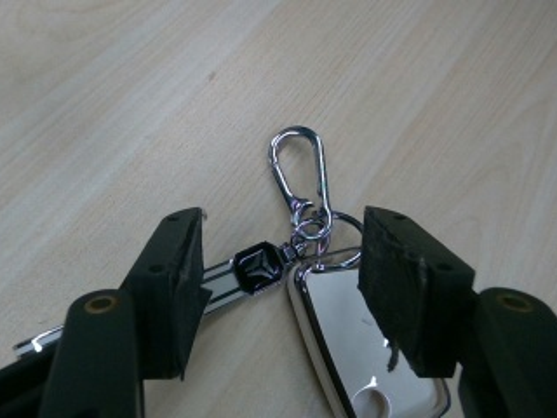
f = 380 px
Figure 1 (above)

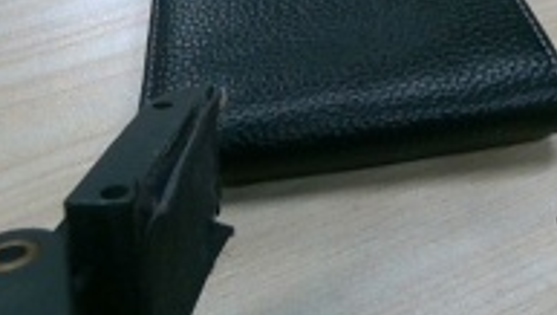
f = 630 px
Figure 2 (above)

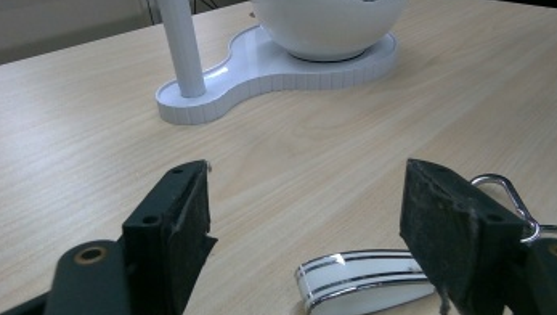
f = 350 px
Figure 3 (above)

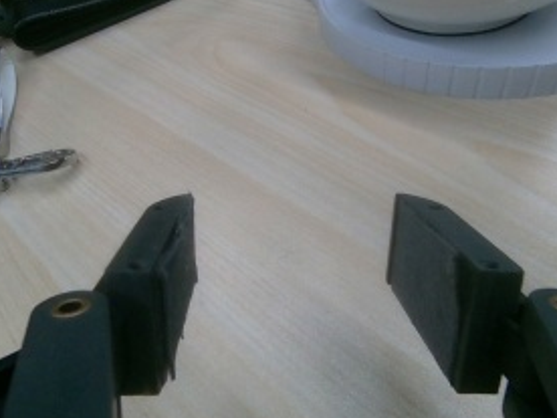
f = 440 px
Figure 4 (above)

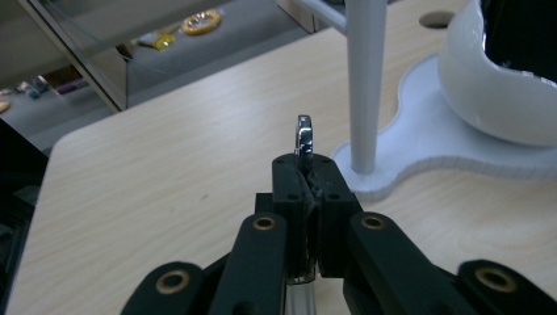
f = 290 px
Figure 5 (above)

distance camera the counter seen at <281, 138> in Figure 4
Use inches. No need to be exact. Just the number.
8
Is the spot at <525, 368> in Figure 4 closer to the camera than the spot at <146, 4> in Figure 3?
Yes.
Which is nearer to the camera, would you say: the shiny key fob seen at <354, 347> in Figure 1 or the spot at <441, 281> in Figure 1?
spot at <441, 281> in Figure 1
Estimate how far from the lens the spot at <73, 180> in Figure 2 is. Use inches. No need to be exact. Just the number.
6
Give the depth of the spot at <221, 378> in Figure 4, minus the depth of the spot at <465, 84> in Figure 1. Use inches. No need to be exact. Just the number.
-2
